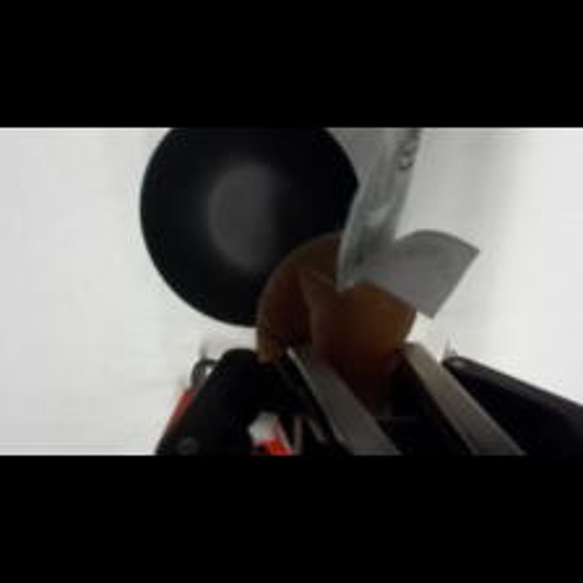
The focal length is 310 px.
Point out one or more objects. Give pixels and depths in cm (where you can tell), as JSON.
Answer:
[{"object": "brown potato", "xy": [342, 329]}, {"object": "black bowl", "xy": [235, 214], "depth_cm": 30.1}]

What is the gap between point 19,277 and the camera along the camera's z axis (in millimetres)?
320

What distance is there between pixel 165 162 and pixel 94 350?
224mm

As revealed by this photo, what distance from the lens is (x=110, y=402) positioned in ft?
1.186

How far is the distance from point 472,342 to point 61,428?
1.576 ft

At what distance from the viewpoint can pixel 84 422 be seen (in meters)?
0.369

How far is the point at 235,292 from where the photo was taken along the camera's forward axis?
0.296 metres

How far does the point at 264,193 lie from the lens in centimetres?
29.7

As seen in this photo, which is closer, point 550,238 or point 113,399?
point 550,238

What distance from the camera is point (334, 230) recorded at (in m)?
0.282

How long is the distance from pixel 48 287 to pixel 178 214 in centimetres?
16.9

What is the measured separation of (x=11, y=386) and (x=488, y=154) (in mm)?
552

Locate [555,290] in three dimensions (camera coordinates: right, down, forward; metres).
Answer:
(0.270, -0.005, 0.324)

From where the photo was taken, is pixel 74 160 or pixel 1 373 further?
pixel 1 373

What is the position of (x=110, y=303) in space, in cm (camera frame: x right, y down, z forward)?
(-18.9, 0.8, 32.8)

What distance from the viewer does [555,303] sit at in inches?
12.90

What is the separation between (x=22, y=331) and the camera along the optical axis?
33.7cm
